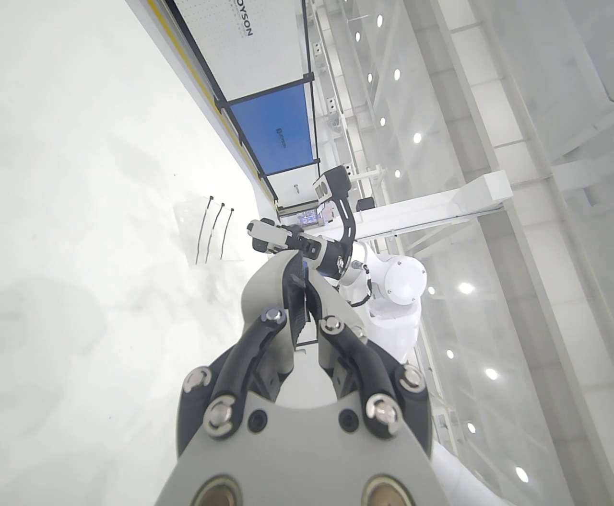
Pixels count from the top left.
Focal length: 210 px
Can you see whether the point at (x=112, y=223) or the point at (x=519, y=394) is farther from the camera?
That's the point at (x=519, y=394).

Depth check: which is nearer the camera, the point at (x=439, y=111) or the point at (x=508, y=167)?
Closer: the point at (x=508, y=167)

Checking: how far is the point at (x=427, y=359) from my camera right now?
Estimated at 14.6 feet.

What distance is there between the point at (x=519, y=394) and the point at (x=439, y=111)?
Just about 13.6 feet.

